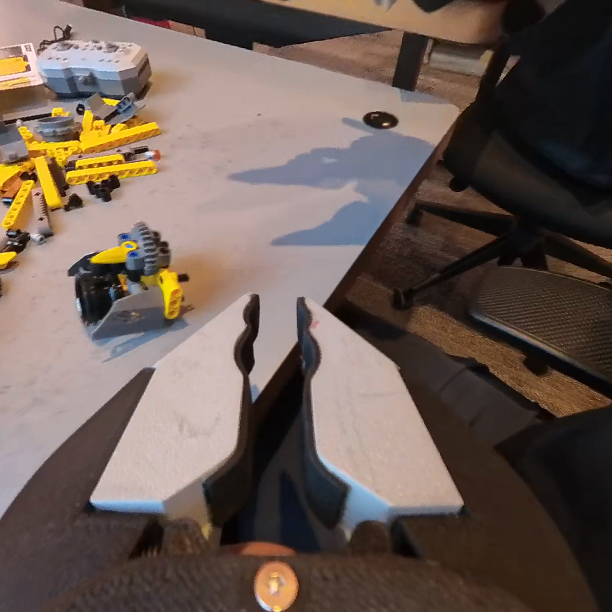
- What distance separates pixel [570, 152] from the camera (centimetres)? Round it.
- about 71cm
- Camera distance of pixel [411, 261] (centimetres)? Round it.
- about 125cm
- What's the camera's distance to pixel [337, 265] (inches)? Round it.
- about 10in
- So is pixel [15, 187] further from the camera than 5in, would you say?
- yep
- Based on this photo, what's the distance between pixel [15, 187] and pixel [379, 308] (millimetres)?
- about 961mm
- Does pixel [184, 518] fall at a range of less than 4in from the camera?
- yep
